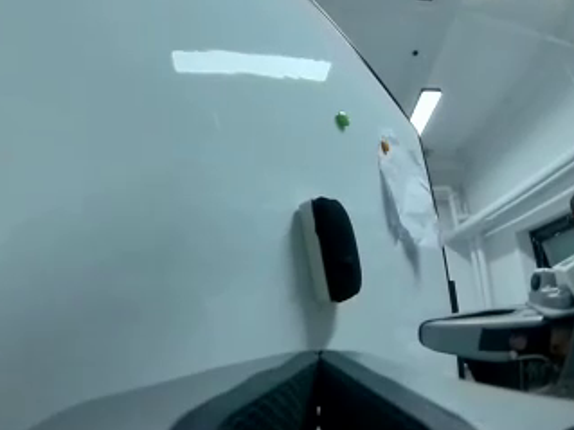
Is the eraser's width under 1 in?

no

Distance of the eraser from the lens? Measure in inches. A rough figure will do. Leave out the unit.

11

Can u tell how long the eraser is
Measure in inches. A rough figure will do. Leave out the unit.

5

